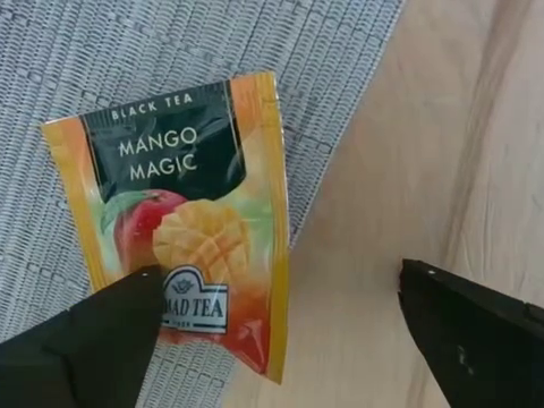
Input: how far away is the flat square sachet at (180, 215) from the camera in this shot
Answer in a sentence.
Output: The depth is 90 millimetres.
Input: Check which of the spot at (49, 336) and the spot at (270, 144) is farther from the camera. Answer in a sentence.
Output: The spot at (270, 144) is farther.
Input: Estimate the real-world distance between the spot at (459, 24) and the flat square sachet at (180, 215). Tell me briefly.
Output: About 82 millimetres, straight-line.
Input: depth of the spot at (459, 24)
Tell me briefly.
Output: Close to 92 millimetres.
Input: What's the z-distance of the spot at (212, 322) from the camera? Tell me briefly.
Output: 92 millimetres from the camera.
